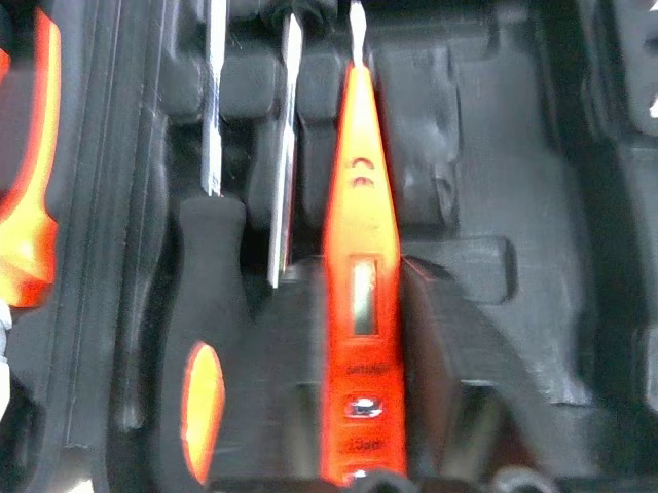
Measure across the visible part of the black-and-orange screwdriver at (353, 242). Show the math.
True size ≈ 1.7 cm
Opposite edges: (323, 242), (399, 242)
Apparent size = 399 - 323 = 76 px
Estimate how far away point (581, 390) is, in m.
0.095
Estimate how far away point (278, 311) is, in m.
0.077
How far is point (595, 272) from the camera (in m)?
0.099
